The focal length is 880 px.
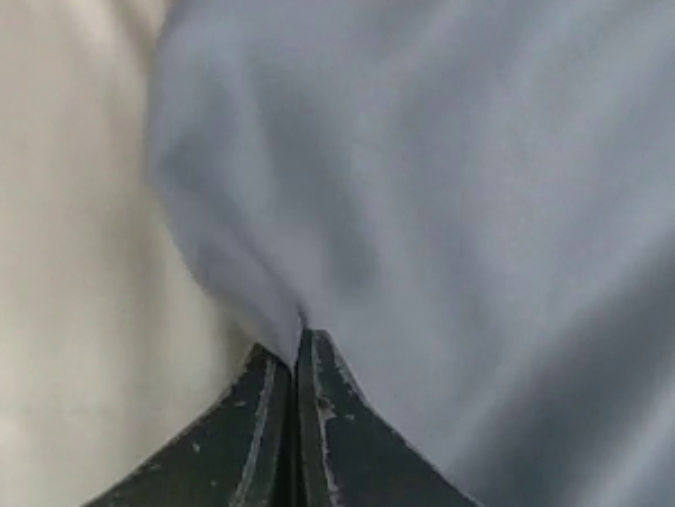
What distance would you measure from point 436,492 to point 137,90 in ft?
0.338

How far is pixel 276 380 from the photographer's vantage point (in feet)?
0.385

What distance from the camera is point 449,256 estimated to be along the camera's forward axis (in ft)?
0.589

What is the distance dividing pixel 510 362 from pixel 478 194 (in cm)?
3.7

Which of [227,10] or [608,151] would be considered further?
[608,151]

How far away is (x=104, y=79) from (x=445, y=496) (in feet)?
0.349

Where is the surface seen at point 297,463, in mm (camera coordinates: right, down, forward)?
(-4, 22, 94)

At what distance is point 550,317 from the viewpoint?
7.59 inches

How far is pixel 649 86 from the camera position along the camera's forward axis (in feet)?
0.646

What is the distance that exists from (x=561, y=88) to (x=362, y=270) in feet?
0.199

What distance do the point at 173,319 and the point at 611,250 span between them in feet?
0.321

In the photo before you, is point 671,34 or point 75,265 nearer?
point 75,265

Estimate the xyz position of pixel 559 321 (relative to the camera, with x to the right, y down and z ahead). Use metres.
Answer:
(0.048, 0.015, 0.194)

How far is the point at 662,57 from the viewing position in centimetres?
19.8

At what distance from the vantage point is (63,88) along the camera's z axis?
154mm

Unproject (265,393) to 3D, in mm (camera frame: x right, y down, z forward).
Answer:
(-9, 18, 111)

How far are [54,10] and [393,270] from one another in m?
0.079

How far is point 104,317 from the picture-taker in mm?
163

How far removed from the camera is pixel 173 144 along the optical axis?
0.151 meters

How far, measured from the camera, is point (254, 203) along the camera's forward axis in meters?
0.159
